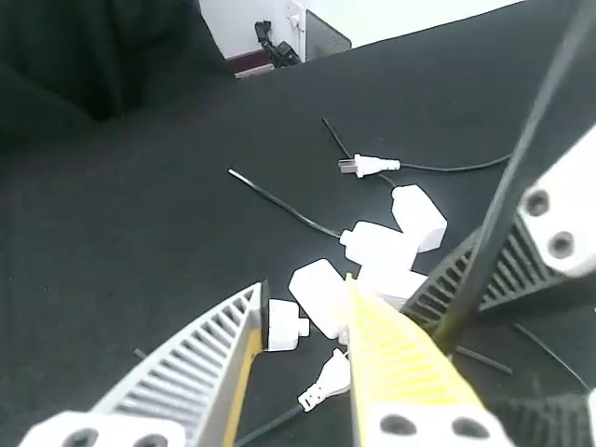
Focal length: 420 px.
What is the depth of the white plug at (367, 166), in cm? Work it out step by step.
Physical size ~ 4.3 cm
Edge pixels: (338, 162), (389, 170)
Size in the image = sqrt((389 - 338)**2 + (170 - 162)**2) = 52 px
Distance = focal length * physical size / size in the image = 420 * 4.3 / 52 = 34.7 cm
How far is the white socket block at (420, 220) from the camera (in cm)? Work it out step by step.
Physical size ~ 5.7 cm
Edge pixels: (395, 188), (440, 245)
Size in the image = sqrt((440 - 395)**2 + (245 - 188)**2) = 73 px
Distance = focal length * physical size / size in the image = 420 * 5.7 / 73 = 32.8 cm
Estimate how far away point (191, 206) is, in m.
0.35
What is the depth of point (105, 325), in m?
0.29
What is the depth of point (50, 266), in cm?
31.8
